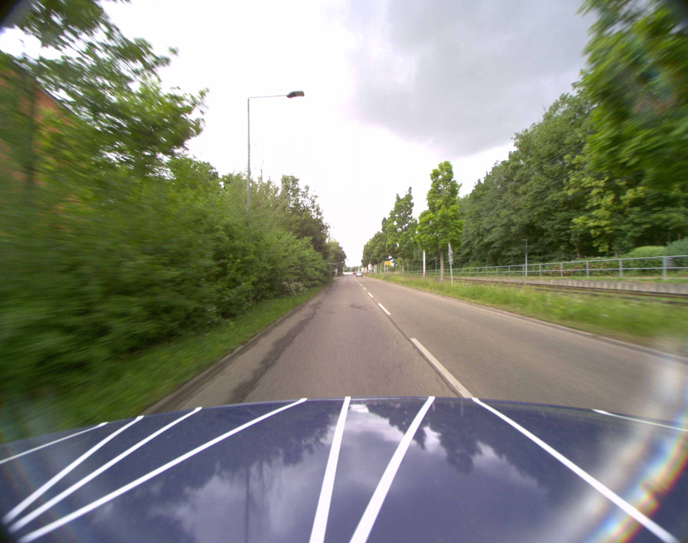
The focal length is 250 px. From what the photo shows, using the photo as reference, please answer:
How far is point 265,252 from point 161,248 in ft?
13.2

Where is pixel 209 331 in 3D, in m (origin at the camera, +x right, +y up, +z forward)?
(-3.29, -1.47, 6.12)

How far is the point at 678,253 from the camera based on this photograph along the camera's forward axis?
47.5ft

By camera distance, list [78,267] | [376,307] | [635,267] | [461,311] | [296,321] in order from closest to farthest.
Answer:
1. [78,267]
2. [296,321]
3. [461,311]
4. [376,307]
5. [635,267]

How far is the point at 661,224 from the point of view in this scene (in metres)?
16.3

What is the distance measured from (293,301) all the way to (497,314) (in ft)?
25.3

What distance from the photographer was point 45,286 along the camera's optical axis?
279 cm

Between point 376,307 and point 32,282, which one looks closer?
point 32,282

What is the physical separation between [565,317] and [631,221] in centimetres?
1904

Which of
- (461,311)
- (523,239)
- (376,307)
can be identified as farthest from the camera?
(523,239)

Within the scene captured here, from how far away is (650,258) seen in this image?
15.3 m

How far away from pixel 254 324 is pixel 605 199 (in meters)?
24.9

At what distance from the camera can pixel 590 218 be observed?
19189mm

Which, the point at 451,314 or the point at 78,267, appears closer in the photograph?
the point at 78,267

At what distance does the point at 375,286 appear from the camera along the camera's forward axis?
81.4 ft

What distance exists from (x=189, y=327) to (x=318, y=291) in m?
12.5

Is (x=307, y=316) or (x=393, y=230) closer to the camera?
(x=307, y=316)

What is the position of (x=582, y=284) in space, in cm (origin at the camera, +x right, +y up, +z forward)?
(1618, -88, 1654)

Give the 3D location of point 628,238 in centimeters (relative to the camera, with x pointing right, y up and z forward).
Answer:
(2053, 238, 1751)

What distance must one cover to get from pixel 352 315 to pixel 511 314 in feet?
17.2

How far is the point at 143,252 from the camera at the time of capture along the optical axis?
4023 millimetres

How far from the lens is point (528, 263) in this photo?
26.9m

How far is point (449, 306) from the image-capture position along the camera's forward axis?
34.7 ft
